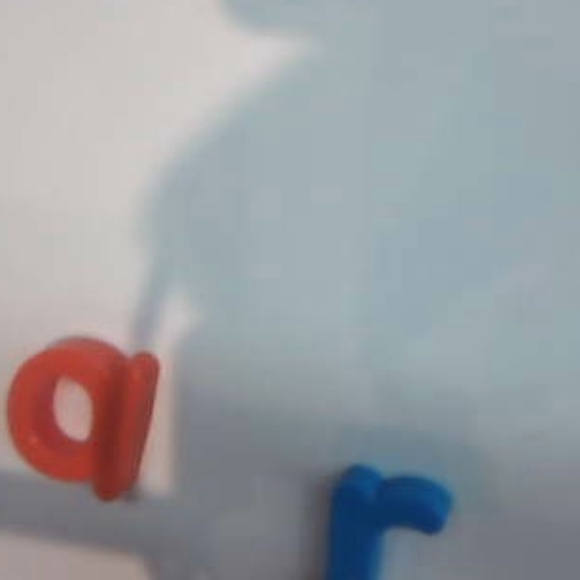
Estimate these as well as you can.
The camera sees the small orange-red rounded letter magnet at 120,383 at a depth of 5 inches.
